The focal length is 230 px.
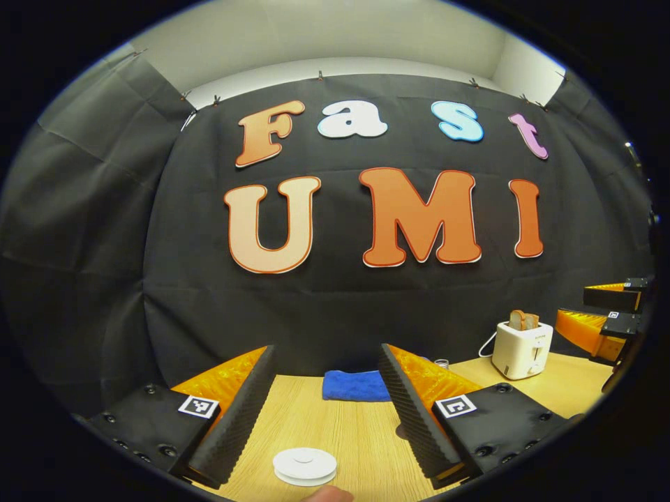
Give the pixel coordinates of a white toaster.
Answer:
[522, 348]

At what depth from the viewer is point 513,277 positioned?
549 mm

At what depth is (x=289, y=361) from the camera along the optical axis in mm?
621

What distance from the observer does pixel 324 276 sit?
24.55 inches

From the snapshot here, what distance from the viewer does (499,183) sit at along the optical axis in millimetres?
576

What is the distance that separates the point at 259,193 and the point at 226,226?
16.4cm

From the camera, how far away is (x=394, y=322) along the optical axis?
1.971 feet

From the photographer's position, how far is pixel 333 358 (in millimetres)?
614

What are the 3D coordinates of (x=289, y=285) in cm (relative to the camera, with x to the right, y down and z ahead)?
(-13.2, 11.4, 63.0)

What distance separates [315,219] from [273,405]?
1.965 ft

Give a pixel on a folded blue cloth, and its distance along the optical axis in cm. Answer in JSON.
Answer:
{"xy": [354, 385], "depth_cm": 50.3}

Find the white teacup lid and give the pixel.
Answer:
(305, 466)

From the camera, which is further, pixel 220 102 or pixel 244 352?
pixel 220 102

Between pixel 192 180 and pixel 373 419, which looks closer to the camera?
pixel 373 419

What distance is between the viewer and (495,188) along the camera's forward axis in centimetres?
57.7

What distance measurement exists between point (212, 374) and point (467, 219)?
2.280 feet

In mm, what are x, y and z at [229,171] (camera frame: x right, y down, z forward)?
(-374, -326, 693)

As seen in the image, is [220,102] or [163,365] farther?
[220,102]

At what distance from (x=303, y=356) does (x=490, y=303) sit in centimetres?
61.7

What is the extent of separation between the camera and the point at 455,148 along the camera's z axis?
24.20 inches
